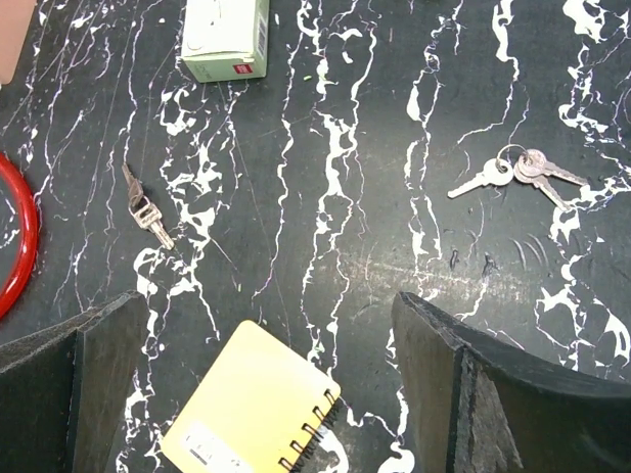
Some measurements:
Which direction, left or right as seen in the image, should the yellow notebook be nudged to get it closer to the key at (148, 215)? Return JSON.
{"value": "left"}
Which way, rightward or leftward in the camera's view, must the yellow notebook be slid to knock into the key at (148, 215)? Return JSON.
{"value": "leftward"}
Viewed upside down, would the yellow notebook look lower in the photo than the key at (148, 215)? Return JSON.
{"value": "no"}
